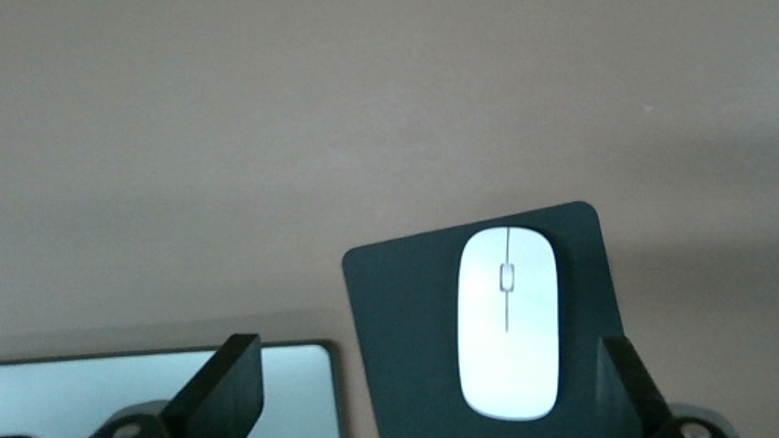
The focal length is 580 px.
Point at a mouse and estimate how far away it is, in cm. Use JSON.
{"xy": [509, 295], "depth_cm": 32.4}
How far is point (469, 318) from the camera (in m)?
0.33
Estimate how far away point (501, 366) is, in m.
0.33
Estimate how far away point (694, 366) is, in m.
0.33
